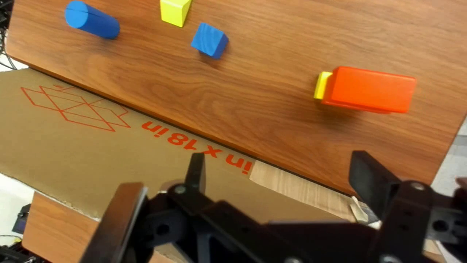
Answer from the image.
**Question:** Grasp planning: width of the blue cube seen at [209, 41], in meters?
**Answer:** My estimate is 0.036 m.

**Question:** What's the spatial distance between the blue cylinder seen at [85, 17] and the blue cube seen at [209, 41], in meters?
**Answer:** I get 0.139 m.

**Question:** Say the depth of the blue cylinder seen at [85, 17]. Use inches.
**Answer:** Around 11.6 in.

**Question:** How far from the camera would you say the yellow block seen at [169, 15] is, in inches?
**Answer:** I'd say 12.9 in.

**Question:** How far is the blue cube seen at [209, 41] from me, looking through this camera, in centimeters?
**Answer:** 30.2 cm, roughly.

